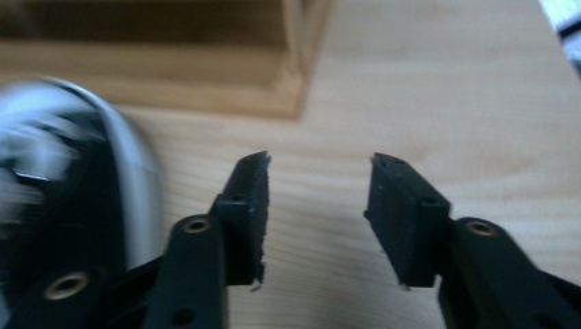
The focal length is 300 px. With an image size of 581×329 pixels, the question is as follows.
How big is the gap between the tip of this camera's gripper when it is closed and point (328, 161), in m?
0.071

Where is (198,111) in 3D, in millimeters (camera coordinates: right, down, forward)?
(-67, -38, 216)

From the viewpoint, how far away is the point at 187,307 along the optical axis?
0.049 m

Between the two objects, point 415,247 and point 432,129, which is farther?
point 432,129

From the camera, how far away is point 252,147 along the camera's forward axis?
0.639ft

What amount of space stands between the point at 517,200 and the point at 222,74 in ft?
0.687

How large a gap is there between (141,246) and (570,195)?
221 mm

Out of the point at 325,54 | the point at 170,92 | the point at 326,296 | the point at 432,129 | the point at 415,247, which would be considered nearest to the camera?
the point at 415,247

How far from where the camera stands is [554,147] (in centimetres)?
16.9

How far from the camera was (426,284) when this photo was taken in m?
0.079

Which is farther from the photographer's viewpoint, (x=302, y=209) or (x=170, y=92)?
(x=170, y=92)

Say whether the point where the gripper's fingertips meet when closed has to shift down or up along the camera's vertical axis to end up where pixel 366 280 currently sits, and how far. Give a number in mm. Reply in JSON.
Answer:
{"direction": "down", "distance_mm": 48}

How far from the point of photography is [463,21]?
0.252 m

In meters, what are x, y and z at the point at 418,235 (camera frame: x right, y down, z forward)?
(0.032, 0.018, 0.074)

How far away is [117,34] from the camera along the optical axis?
0.295 metres

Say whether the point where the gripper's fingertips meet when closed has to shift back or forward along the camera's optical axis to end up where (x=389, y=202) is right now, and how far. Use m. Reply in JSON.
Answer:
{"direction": "back", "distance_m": 0.025}

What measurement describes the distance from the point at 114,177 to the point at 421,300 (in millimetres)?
167

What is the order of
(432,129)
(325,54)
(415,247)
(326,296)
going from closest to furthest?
(415,247)
(326,296)
(432,129)
(325,54)

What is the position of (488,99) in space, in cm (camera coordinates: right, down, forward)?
(13.1, -4.3, 19.5)

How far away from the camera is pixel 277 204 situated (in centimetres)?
16.9

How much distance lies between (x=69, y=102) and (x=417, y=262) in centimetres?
21.0

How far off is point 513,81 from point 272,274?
20.3cm

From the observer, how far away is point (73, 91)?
7.26 inches

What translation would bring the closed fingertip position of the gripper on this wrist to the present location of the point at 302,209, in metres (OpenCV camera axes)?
(-0.002, 0.018, 0.053)

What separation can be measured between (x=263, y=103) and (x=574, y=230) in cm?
18.1

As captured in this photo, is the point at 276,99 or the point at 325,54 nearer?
the point at 276,99

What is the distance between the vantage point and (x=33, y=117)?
18.2cm
